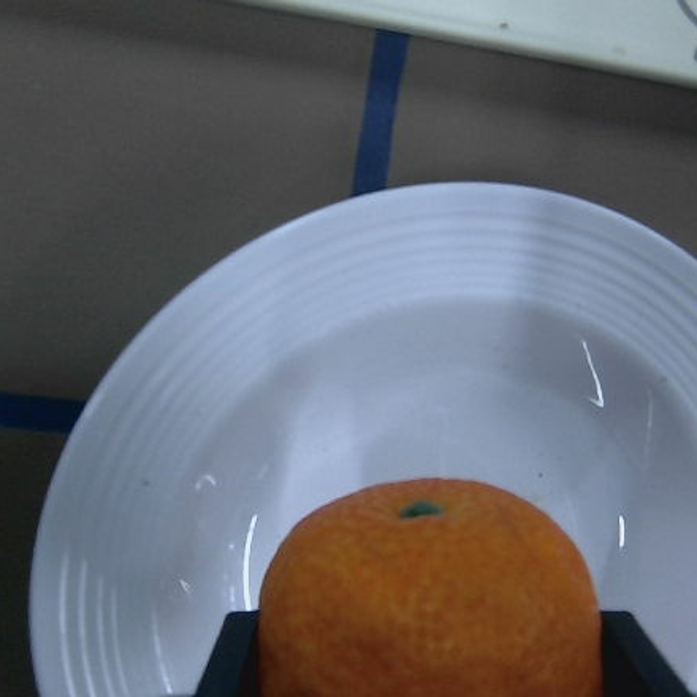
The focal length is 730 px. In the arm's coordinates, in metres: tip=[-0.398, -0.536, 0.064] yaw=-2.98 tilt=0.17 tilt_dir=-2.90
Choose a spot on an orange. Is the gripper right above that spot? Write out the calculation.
Orange: pixel (431, 624)
Where the gripper would land: (423, 646)
Offset right in the picture ≈ -0.005 m
Offset up in the picture ≈ 0.018 m
Picture right, in the arm's axes = (cos(yaw), sin(yaw)) = (cos(-2.98), sin(-2.98)) = (-0.987, -0.161)
Picture up, in the arm's axes = (-sin(yaw), cos(yaw)) = (0.161, -0.987)
Move = offset right × picture right + offset up × picture up = -0.005 × (-0.987, -0.161) + 0.018 × (0.161, -0.987) = (0.008, -0.017) m
Target = tip + move = (-0.398, -0.536) + (0.008, -0.017) = (-0.390, -0.553) m
Distance to move = √(0.008² + (-0.017)²) = 0.019 m
Lined up (within 0.02 m)? 0.019 < 0.02, so yes
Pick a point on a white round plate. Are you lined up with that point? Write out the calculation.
White round plate: pixel (509, 336)
Where the gripper would land: (423, 646)
Offset right in the picture ≈ 0.037 m
Offset up in the picture ≈ 0.065 m
Picture right, in the arm's axes = (cos(yaw), sin(yaw)) = (cos(-2.98), sin(-2.98)) = (-0.987, -0.161)
Picture up, in the arm's axes = (-sin(yaw), cos(yaw)) = (0.161, -0.987)
Move = offset right × picture right + offset up × picture up = 0.037 × (-0.987, -0.161) + 0.065 × (0.161, -0.987) = (-0.026, -0.070) m
Target = tip + move = (-0.398, -0.536) + (-0.026, -0.070) = (-0.424, -0.606) m
Distance to move = √((-0.026)² + (-0.070)²) = 0.075 m
Lined up (within 0.02 m)? 0.075 ≥ 0.02, so no
